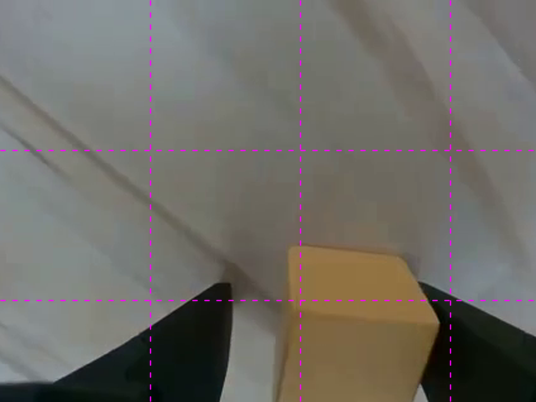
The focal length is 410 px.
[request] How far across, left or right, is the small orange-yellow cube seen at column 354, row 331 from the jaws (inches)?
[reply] 0.2 inches to the right
